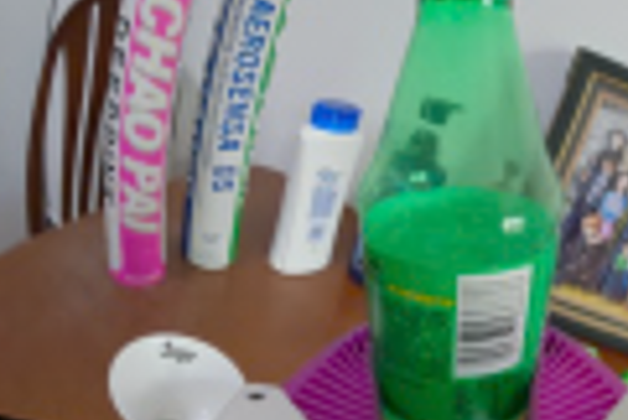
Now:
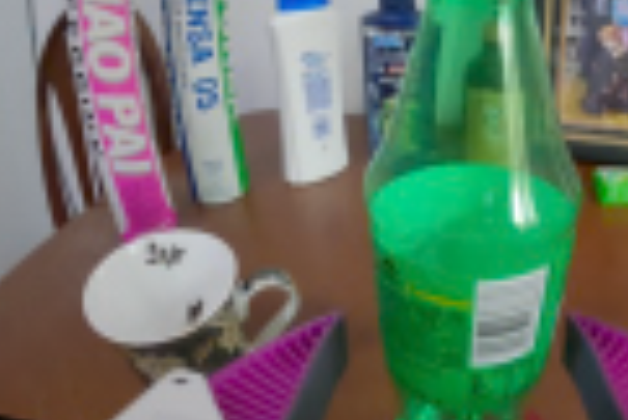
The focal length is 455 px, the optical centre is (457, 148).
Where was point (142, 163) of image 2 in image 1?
[150, 224]
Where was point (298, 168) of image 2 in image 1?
[284, 258]
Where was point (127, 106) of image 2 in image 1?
[150, 174]
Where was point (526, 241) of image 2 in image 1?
moved
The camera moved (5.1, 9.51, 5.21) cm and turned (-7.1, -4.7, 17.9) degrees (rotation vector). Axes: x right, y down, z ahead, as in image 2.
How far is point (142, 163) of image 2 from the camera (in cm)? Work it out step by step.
Same point in image 1: (150, 224)
Lens distortion: too large to triangulate
Estimated depth ~ 33.4 cm
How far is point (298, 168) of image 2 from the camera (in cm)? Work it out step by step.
Same point in image 1: (284, 258)
Lens distortion: too large to triangulate
Estimated depth ~ 46.8 cm
